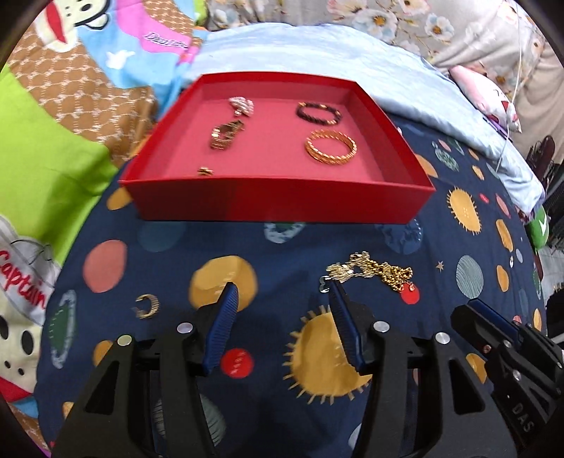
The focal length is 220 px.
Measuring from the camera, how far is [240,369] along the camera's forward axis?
11.2cm

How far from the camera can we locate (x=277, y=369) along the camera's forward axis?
0.12 meters

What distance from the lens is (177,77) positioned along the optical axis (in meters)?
0.27

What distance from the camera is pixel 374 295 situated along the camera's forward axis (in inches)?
5.75

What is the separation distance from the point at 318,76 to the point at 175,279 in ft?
1.05

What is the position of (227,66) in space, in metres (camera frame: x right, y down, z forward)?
(-0.097, -0.288, 0.296)

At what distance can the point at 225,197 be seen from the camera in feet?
0.47

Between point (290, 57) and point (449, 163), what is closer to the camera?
point (449, 163)

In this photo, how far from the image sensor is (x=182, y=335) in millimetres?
68

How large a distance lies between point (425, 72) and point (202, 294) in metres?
1.15

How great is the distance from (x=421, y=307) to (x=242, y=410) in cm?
15.2

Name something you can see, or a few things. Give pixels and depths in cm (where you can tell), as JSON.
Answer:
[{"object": "gold chain bracelet", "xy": [225, 135]}, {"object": "gold bangle", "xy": [330, 151]}, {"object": "red tray", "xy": [275, 200], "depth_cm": 14.8}, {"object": "dark bead bracelet", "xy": [318, 112]}, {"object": "small gold ring", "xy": [147, 306]}, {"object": "gold necklace", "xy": [374, 272]}]

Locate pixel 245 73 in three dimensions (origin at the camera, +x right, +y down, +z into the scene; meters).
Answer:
(-0.054, -0.229, 0.258)

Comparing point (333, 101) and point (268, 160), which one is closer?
point (268, 160)

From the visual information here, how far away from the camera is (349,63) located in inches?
15.31

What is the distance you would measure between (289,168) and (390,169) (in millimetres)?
106

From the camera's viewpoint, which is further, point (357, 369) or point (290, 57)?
point (290, 57)

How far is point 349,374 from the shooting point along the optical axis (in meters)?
0.12
